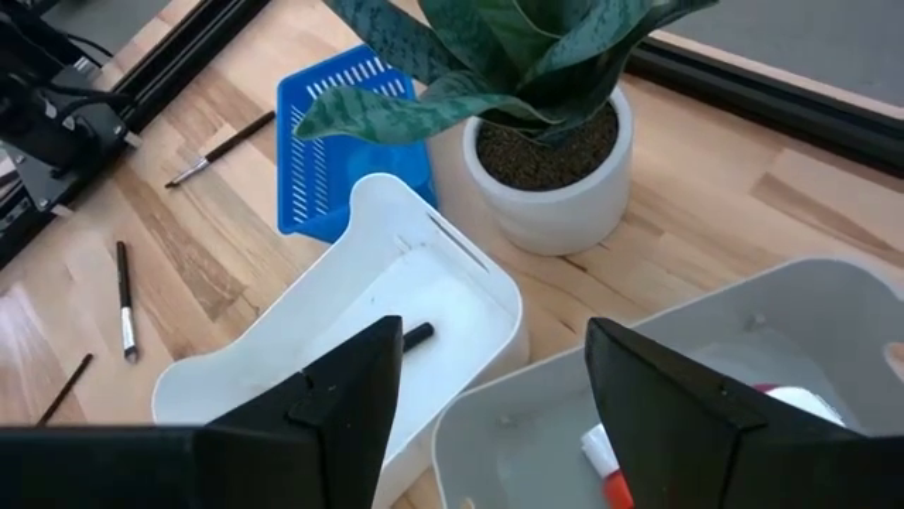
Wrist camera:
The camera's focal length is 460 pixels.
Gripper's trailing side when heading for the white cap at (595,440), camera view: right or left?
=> left
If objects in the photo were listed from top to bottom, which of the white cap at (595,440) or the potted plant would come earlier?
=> the potted plant
